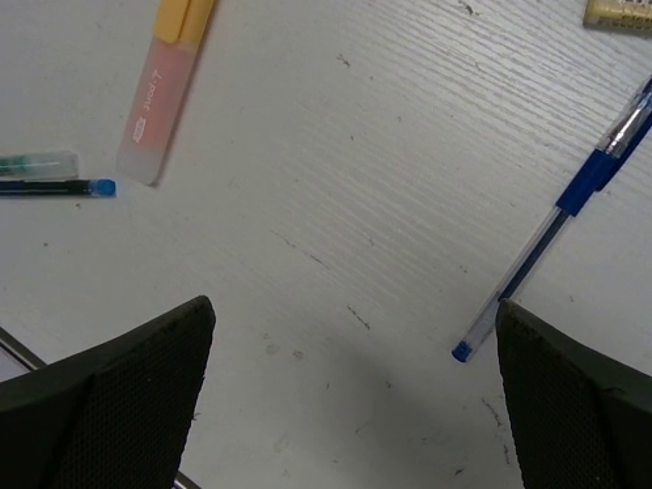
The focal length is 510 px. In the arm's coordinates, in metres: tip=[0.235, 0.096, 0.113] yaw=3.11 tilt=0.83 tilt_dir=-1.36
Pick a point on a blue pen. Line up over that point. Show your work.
Blue pen: at (650, 101)
Spot straight below the gripper: (416, 268)
Gap right in the picture ~ 0.099 m
Gap up in the picture ~ 0.074 m
Picture right, in the arm's axes = (cos(yaw), sin(yaw)) = (cos(3.11), sin(3.11)) = (-1.000, 0.032)
Picture up, in the arm's axes = (-sin(yaw), cos(yaw)) = (-0.032, -1.000)
Move = gap right * picture right + gap up * picture up = 0.099 * (-1.000, 0.032) + 0.074 * (-0.032, -1.000) = (-0.101, -0.071) m
Target = tip + move = (0.235, 0.096) + (-0.101, -0.071) = (0.134, 0.025) m
Length of the move = sqrt((-0.101)**2 + (-0.071)**2) = 0.123 m
Lined up before the move (within 0.02 m)? 0.123 >= 0.02, so no
